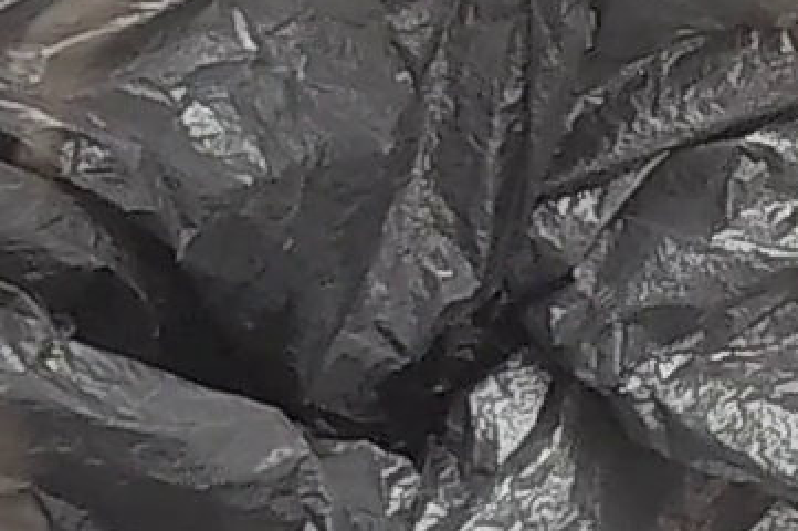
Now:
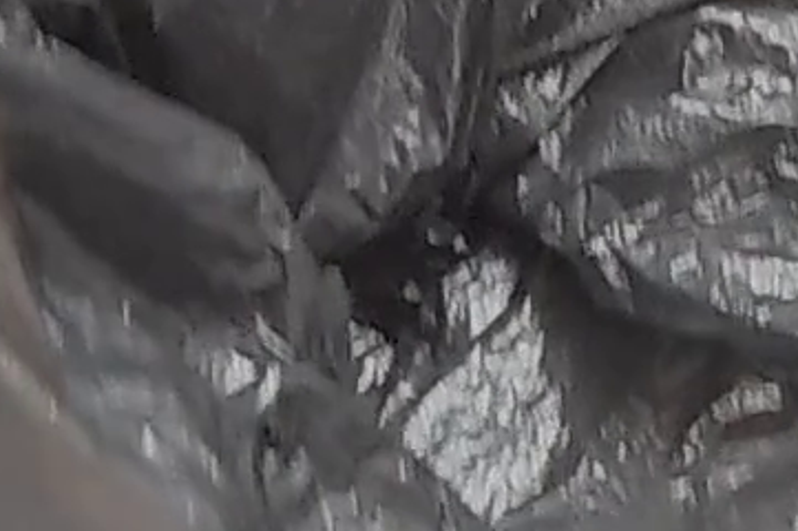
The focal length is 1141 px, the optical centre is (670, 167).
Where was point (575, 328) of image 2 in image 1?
[608, 453]
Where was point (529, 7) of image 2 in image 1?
[566, 125]
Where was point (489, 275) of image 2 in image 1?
[519, 387]
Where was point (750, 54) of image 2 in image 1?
[797, 182]
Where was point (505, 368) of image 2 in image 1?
[536, 500]
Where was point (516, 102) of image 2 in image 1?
[550, 227]
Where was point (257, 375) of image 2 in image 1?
out of view
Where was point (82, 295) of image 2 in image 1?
out of view
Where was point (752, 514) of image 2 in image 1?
out of view
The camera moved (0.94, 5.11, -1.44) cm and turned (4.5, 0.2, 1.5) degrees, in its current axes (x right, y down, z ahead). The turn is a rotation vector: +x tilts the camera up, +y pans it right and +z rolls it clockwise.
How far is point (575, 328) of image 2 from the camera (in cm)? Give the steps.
In image 1: (608, 453)
Lens distortion: small
Without the rotation = (608, 453) rotated by (-4.5, -0.2, -1.5) degrees = (611, 552)
Disparity in y = 552 − 328 = 224 px
Pixels from centre = 552 − 167 = 385 px
Depth = (focal length × move down − pixels from centre × move ahead) ÷ disparity = (1141 × 5.11 − 385 × (-1.44)) ÷ 224 = (5830.51 − (-554.4)) ÷ 224 = 6384.91 ÷ 224 = 28.5 cm
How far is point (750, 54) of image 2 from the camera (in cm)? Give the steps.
In image 1: (797, 182)
Lens distortion: small
Without the rotation = (797, 182) rotated by (-4.5, -0.2, -1.5) degrees = (795, 269)
Disparity in y = 269 − 54 = 215 px
Pixels from centre = 269 − 167 = 102 px
Depth = (focal length × move down − pixels from centre × move ahead) ÷ disparity = (1141 × 5.11 − 102 × (-1.44)) ÷ 215 = (5830.51 − (-146.88)) ÷ 215 = 5977.39 ÷ 215 = 27.8 cm
